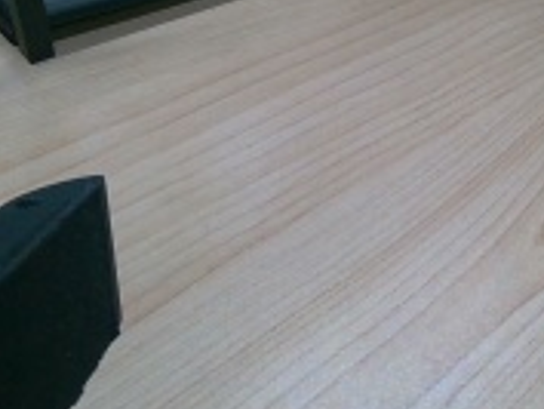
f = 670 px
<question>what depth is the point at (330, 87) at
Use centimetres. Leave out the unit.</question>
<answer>26.2</answer>
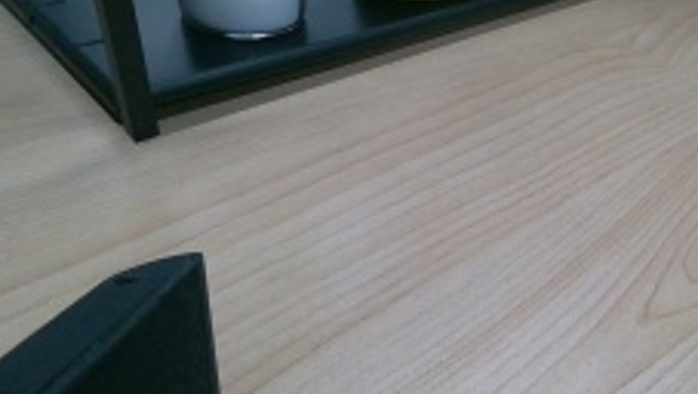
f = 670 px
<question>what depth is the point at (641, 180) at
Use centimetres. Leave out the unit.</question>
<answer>26.2</answer>
